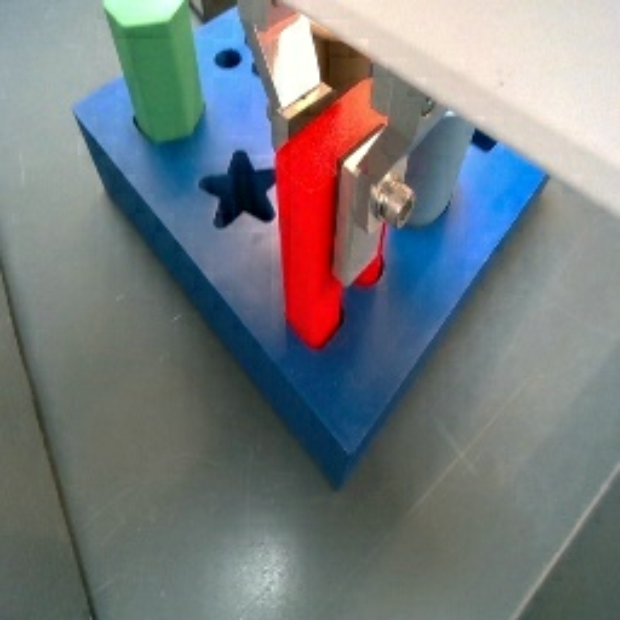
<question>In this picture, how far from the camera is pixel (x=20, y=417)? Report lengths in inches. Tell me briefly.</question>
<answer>It's roughly 7.4 inches from the lens.</answer>
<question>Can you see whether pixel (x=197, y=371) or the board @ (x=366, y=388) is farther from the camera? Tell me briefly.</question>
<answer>Probably pixel (x=197, y=371).</answer>
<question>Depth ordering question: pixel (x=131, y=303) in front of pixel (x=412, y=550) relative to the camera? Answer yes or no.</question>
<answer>no</answer>
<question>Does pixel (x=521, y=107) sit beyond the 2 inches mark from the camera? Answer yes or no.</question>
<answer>yes</answer>
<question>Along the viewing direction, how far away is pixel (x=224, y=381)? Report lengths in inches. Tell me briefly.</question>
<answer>8.4 inches or so.</answer>
